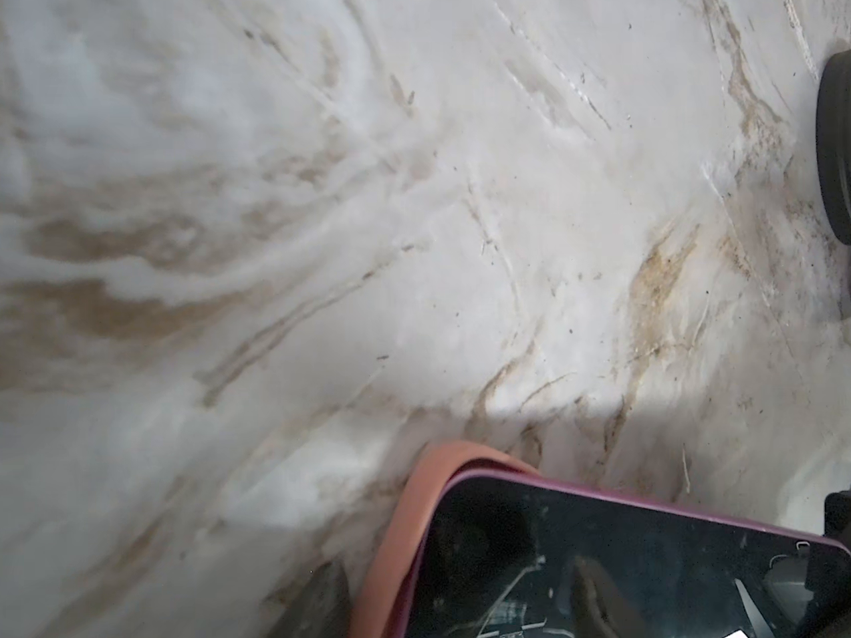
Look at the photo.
**Question:** With 0.03 metres more along my pointing direction, would I still be short of the case at pixel (x=422, y=490)? Reply YES or NO.
**Answer:** NO

**Question:** Need to align with the case at pixel (x=422, y=490): what's my horizontal and vertical correction?
**Answer:** left by 0.008 metres, up by 0.014 metres

